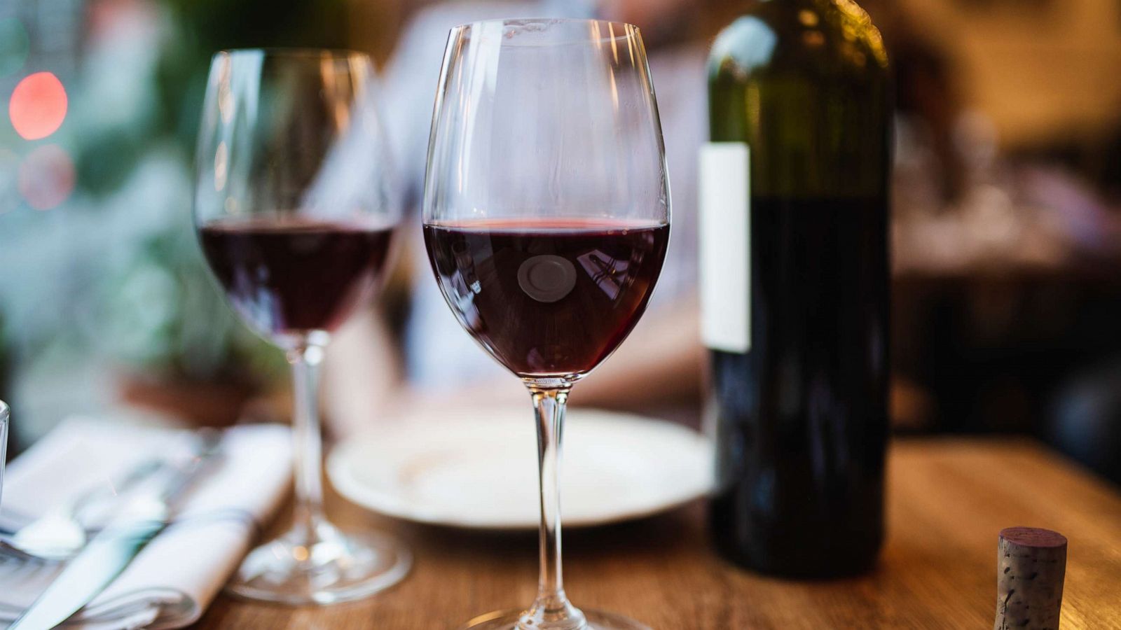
Input: farther from camera: the wine glass at (545, 225) or the white plate at (506, 469)?
Output: The white plate.
Input: The surface at (544, 48) is how far from the camera? A rough figure will do.
Output: ~21 in.
Input: how far is it the surface at (872, 236) to the white plate at (506, 469)
A rough figure will do.
Output: ~10 in.
Input: How far into the scene is the surface at (768, 531), counting from the camera? A rough figure will do.
Output: ~25 in.
Input: what is distance of the surface at (872, 236) to the camera
A rough figure will do.
Output: ~25 in.
Input: Range to the surface at (752, 83)? A rough figure will do.
Output: ~26 in.
